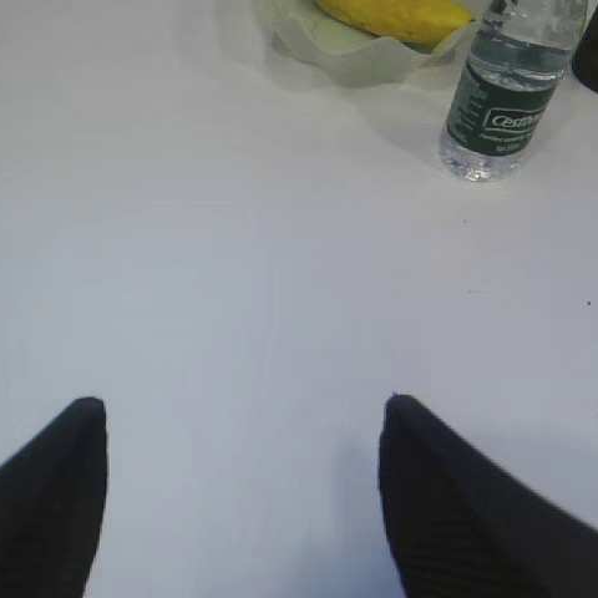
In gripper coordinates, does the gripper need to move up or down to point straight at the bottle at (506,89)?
up

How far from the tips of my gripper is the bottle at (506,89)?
about 35.4 cm

